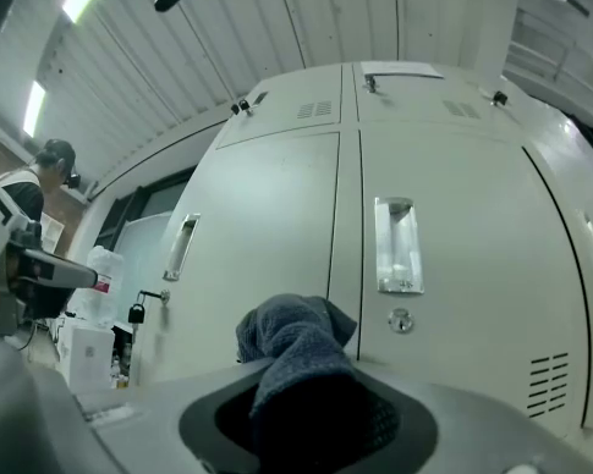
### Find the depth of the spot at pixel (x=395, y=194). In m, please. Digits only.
0.196

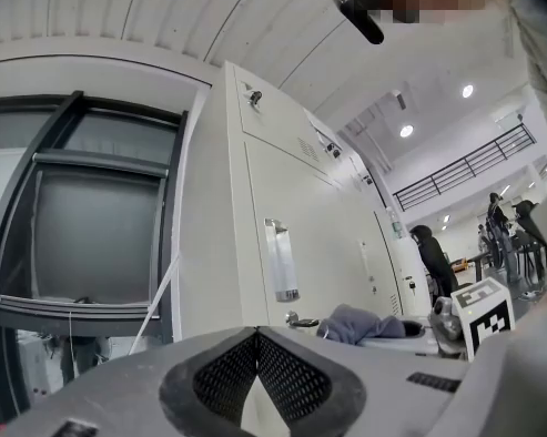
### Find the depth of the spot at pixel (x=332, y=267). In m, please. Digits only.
0.280

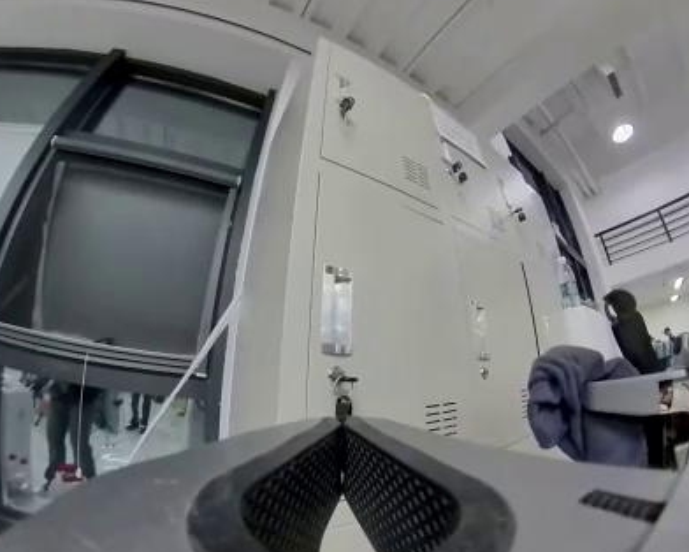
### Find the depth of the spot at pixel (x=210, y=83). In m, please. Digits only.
1.220

